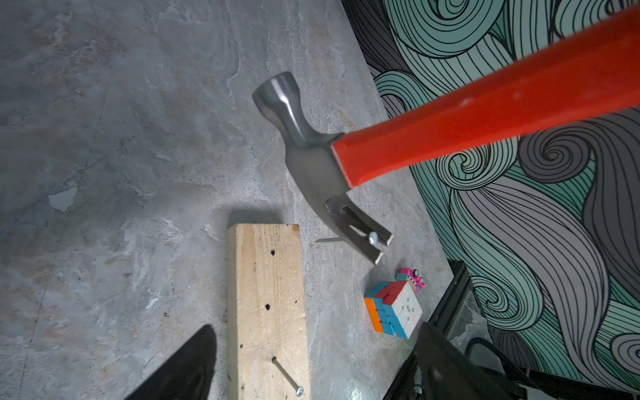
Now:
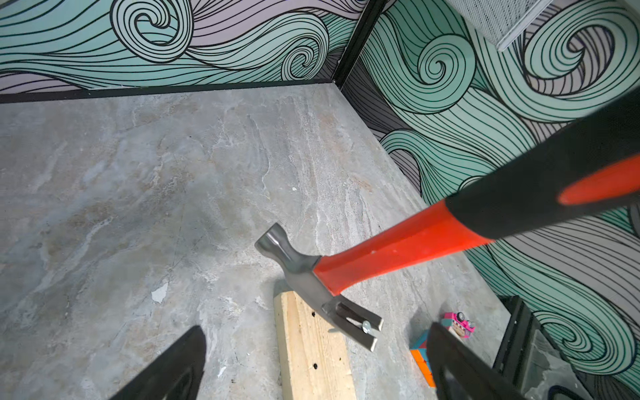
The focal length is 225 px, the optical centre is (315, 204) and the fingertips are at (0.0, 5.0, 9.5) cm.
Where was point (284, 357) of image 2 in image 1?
[232, 294]
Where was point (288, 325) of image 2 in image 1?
[241, 261]
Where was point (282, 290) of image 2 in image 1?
[239, 221]
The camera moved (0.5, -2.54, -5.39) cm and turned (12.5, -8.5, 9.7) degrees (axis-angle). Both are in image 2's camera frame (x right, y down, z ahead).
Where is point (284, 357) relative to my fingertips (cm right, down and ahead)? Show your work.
In image 1: (232, 294)
Lens distortion: small
Without the rotation = (232, 294) rotated by (-12.5, 8.5, -9.7) degrees = (282, 364)
Shift in y = 364 - 357 = 7 px, too small to triangulate
Depth ≈ 26.7 cm
Right of the camera ≈ -3.7 cm
Down from the camera ≈ 17.0 cm
From the fingertips = (right, down, depth) - fingertips = (-3.7, 17.0, 26.7) - (0.0, 5.0, 9.5) = (-3.7, 12.0, 17.2) cm
Would closing now pinch that exact spot? no
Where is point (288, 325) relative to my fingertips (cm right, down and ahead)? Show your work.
In image 1: (241, 261)
Lens distortion: small
Without the rotation = (241, 261) rotated by (-12.5, 8.5, -9.7) degrees = (287, 324)
Shift in x = 287 - 288 = -1 px, too small to triangulate
Depth ≈ 27.2 cm
Right of the camera ≈ -3.2 cm
Down from the camera ≈ 13.7 cm
From the fingertips = (right, down, depth) - fingertips = (-3.2, 13.7, 27.2) - (0.0, 5.0, 9.5) = (-3.2, 8.7, 17.7) cm
Would closing now pinch that exact spot? no
